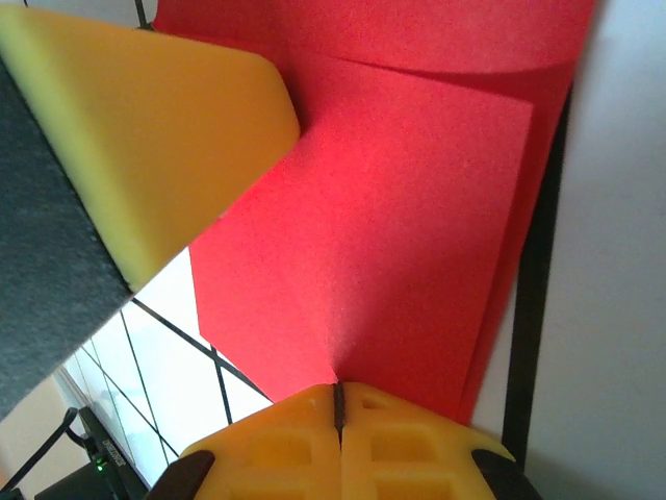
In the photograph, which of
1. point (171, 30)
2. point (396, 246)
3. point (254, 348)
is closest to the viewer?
point (396, 246)

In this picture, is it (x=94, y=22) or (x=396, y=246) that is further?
(x=396, y=246)

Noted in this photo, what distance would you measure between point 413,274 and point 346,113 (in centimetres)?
2.9

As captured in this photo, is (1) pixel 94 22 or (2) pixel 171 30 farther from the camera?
(2) pixel 171 30

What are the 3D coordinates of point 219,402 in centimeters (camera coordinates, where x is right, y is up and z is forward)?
(-4.3, -5.6, 15.5)

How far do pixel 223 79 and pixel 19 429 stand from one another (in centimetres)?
73.2

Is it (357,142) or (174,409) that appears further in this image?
(174,409)

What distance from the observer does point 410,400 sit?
78mm

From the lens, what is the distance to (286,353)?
0.10 meters

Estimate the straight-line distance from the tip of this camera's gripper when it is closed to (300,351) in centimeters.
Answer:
1.6

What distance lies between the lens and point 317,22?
0.07 m

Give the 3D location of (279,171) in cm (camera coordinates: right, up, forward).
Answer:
(-1.1, 1.7, 8.3)

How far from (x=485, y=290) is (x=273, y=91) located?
46mm

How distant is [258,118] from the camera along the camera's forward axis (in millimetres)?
65

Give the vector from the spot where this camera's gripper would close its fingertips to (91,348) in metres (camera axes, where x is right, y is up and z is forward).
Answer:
(-0.189, -0.038, 0.222)

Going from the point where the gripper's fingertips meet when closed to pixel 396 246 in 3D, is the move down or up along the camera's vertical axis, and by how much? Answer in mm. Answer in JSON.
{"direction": "up", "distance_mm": 36}

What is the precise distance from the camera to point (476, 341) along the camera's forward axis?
0.06 meters

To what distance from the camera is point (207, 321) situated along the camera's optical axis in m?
0.13

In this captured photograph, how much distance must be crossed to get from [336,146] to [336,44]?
0.02 metres

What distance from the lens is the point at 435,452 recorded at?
0.07 meters

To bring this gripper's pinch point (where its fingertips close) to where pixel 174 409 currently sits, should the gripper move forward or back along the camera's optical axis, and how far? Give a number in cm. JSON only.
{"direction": "forward", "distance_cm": 11.1}

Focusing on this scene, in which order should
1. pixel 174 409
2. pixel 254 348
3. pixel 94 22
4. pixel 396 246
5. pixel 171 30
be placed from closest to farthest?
pixel 94 22 < pixel 396 246 < pixel 171 30 < pixel 254 348 < pixel 174 409

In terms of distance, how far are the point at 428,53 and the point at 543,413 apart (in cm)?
5.4

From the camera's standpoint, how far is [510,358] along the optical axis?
0.06m

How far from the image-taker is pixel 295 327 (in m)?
0.10

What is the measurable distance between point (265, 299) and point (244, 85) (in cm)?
5.5

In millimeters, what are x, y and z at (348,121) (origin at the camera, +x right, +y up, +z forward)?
(3, 22, 67)
